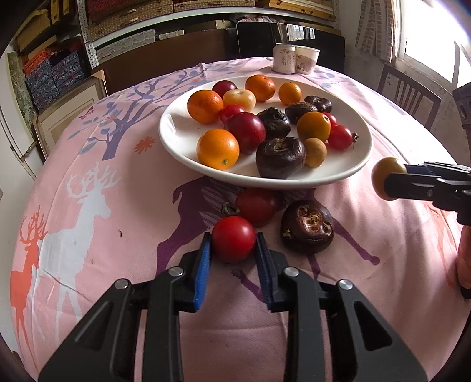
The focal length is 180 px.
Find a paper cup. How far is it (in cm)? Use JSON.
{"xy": [308, 60], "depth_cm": 36.9}
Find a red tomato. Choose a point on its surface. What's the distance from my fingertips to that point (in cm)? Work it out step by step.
Where the fingertips would meet: at (232, 240), depth ≈ 13.1 cm
Red tomato: at (233, 239), depth ≈ 10.6 cm
Forward = object depth − fingertip depth = 10.6 − 13.1 = -2.5 cm
Right of the fingertips ≈ 0.1 cm
Down from the fingertips ≈ -0.7 cm
Straight-line distance = √(forward² + right² + down²) = √((-2.5)² + 0.1² + (-0.7)²) = 2.6 cm
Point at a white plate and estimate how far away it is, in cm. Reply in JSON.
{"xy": [176, 137], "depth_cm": 18.7}
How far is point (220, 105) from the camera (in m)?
0.20
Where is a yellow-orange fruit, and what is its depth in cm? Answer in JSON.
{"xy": [383, 174], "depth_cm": 10.3}
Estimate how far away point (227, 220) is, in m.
0.12
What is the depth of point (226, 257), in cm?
10.9
